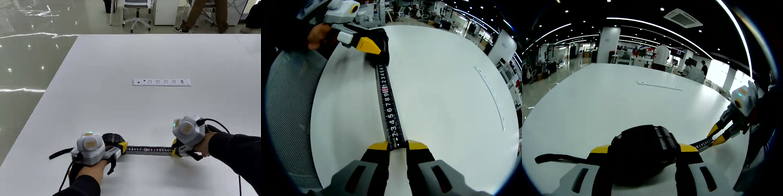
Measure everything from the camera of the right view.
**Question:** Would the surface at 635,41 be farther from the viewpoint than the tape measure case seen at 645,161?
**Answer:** yes

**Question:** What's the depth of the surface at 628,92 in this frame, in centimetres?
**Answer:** 32.0

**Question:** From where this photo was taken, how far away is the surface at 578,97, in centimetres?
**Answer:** 22.7

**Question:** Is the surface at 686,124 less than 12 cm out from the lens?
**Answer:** no

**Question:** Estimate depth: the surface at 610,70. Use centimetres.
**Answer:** 54.5

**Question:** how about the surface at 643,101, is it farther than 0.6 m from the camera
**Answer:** no

